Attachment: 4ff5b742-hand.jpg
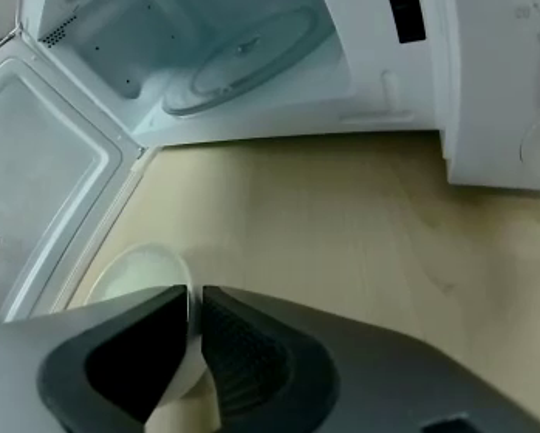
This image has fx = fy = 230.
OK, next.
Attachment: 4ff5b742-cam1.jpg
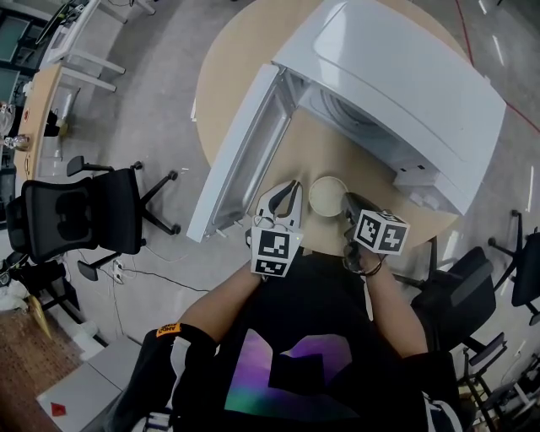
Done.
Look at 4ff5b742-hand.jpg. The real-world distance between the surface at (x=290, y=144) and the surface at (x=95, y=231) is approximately 25.7 centimeters.
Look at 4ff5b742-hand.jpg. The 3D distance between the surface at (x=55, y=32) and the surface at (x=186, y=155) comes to 23.5 centimeters.
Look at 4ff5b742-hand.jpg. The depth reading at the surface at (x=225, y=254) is 17.7 centimeters.
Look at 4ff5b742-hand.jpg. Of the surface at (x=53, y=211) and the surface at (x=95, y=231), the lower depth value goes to the surface at (x=53, y=211).
